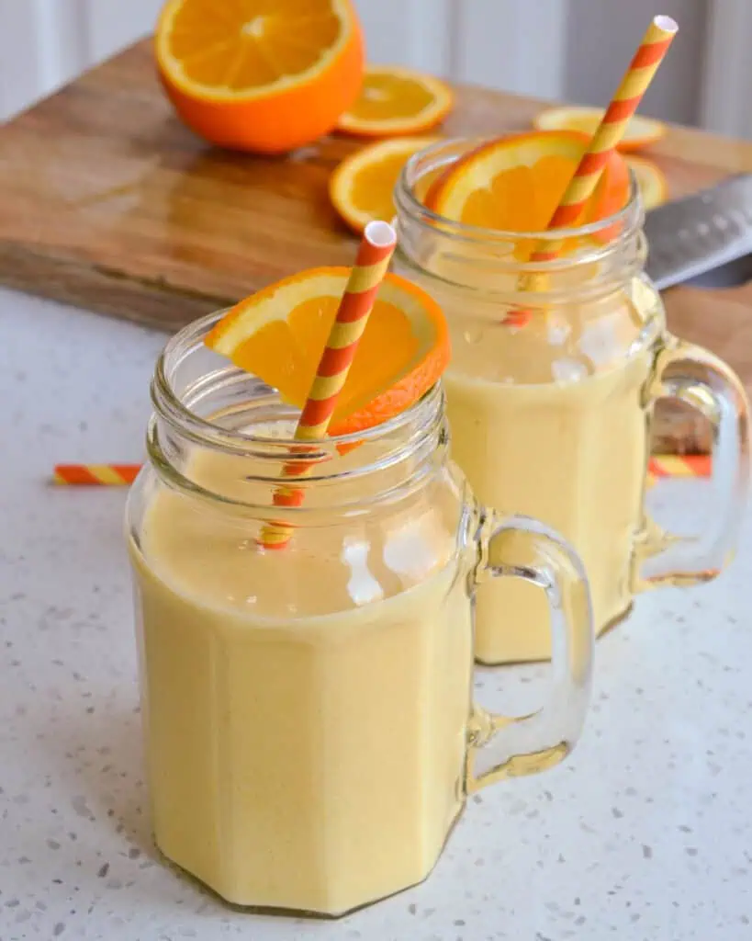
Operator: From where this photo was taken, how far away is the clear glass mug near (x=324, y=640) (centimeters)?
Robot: 47.5 centimeters.
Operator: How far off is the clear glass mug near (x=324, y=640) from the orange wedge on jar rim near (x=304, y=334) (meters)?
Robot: 0.071 meters.
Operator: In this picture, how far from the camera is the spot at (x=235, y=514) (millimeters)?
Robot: 480 millimeters.
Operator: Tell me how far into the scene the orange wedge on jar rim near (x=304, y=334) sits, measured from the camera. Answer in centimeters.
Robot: 49.3 centimeters.
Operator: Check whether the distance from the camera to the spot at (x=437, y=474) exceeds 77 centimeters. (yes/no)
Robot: No.
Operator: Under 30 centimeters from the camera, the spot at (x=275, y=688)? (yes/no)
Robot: No.
